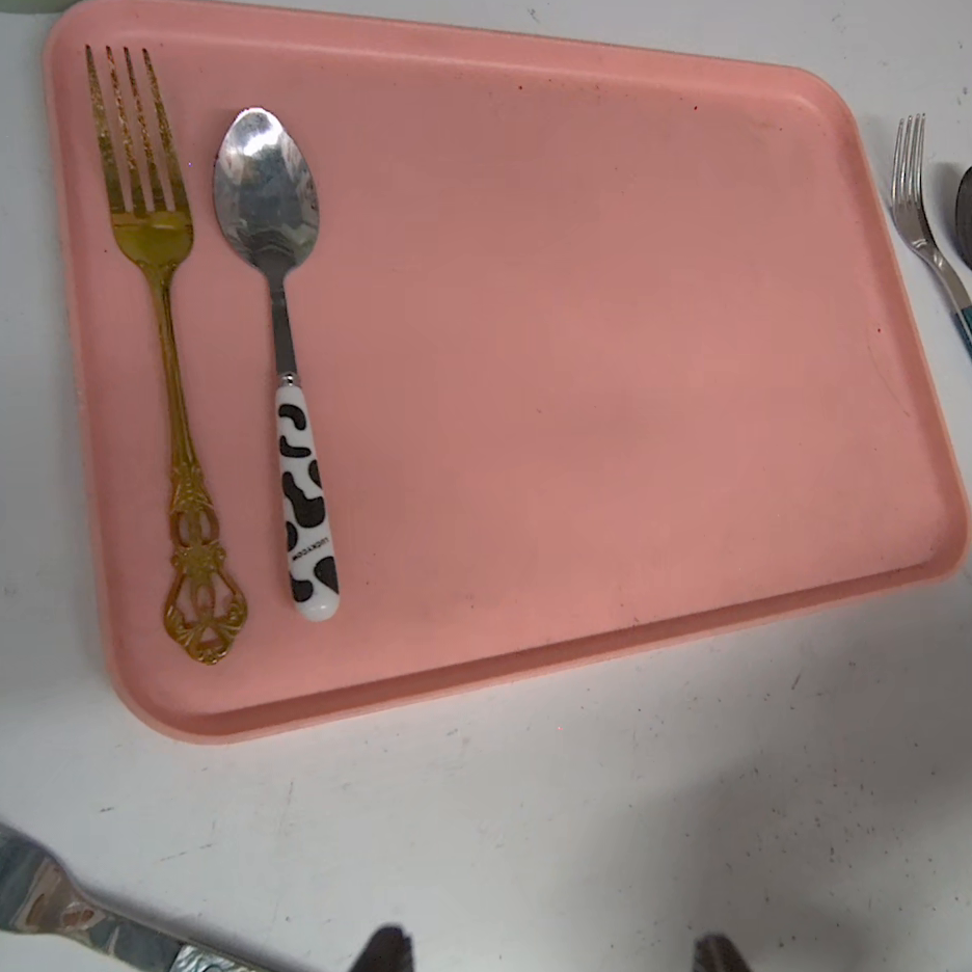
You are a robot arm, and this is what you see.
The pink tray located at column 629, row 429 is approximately 0.272 meters in width.
